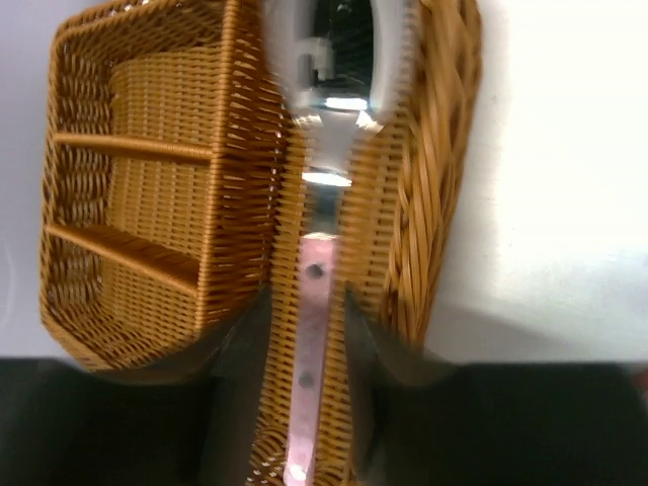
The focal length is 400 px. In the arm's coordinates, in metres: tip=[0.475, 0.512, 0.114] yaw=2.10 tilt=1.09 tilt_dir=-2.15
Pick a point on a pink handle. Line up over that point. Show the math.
Pink handle: at (317, 253)
Spot straight below the gripper: (411, 284)
Error right in the image ≈ 0.014 m (measured parallel to the ground, though from here the point appears left of the landing spot)
Error up in the image ≈ 0.015 m
Image right, in the arm's axes = (cos(yaw), sin(yaw)) = (cos(2.10), sin(2.10)) = (-0.505, 0.863)
Image up, in the arm's axes = (-sin(yaw), cos(yaw)) = (-0.863, -0.505)
Move = error right × image right + error up × image up = 0.014 × (-0.505, 0.863) + 0.015 × (-0.863, -0.505) = (-0.020, 0.005) m
Goal = tip + move = (0.475, 0.512) + (-0.020, 0.005) = (0.455, 0.517) m
Distance to move = √((-0.020)² + 0.005²) = 0.021 m
Lined up to begin with (within 0.02 m)? 0.021 ≥ 0.02, so no
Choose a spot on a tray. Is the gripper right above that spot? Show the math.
Tray: at (132, 203)
Spot straight below the gripper: (411, 284)
Error right in the image ≈ -0.291 m
Error up in the image ≈ 0.067 m
Image right, in the arm's axes = (cos(yaw), sin(yaw)) = (cos(2.10), sin(2.10)) = (-0.505, 0.863)
Image up, in the arm's axes = (-sin(yaw), cos(yaw)) = (-0.863, -0.505)
Move = error right × image right + error up × image up = -0.291 × (-0.505, 0.863) + 0.067 × (-0.863, -0.505) = (0.089, -0.285) m
Goal = tip + move = (0.475, 0.512) + (0.089, -0.285) = (0.564, 0.227) m
Distance to move = √(0.089² + (-0.285)²) = 0.299 m
Lined up (within 0.02 m)? 0.299 ≥ 0.02, so no
